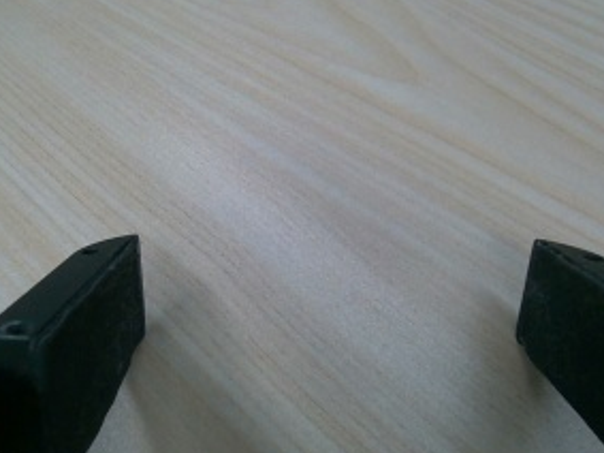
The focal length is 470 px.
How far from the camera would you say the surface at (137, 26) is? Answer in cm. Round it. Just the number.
15

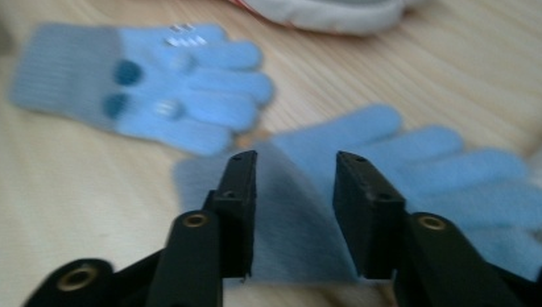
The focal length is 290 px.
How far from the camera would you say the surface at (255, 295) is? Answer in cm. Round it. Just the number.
12

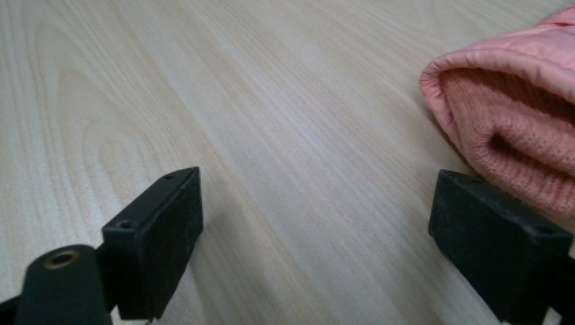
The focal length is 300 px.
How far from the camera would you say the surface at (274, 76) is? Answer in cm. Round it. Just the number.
14

